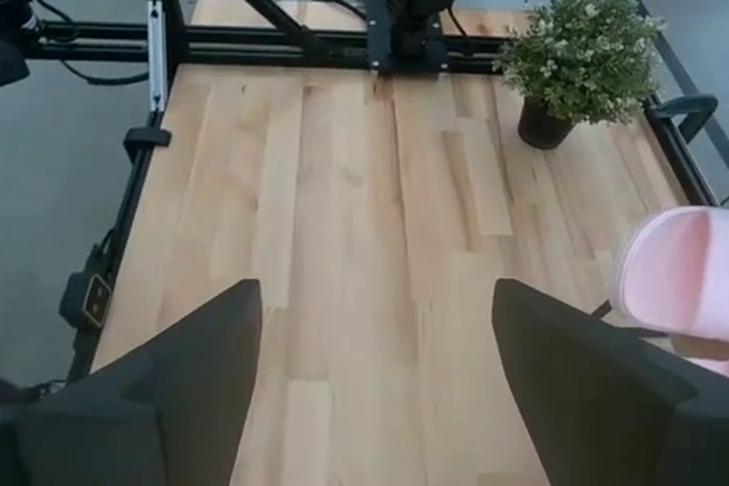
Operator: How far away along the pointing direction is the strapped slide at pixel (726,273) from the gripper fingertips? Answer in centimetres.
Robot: 23.7 cm.
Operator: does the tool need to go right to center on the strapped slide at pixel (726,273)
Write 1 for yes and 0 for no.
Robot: 1
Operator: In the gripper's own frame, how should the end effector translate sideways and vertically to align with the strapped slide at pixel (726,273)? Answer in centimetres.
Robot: 27.9 cm to the right, 11.9 cm down.
